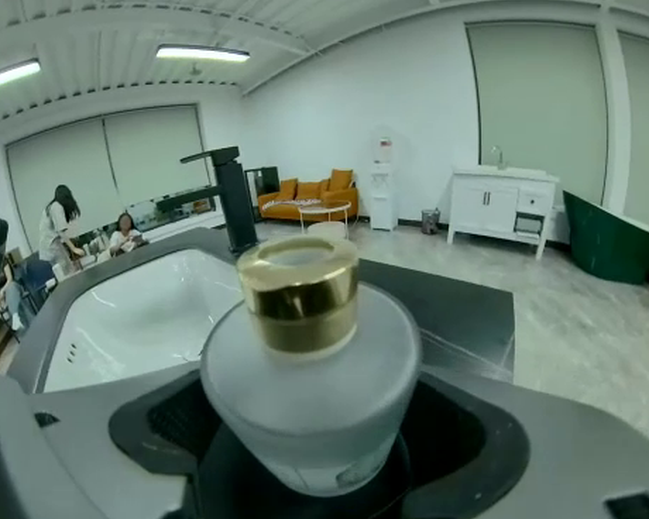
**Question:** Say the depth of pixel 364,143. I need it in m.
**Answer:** 2.9 metres

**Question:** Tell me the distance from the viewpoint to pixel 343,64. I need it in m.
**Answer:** 2.5 metres

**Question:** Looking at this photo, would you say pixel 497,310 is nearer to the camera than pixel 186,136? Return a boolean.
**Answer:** true

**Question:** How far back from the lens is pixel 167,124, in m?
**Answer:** 3.0 metres

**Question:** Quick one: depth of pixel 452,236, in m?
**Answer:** 2.2 metres

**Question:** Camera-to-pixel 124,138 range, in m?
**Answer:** 2.5 metres

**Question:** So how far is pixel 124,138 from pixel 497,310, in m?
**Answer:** 4.8 metres

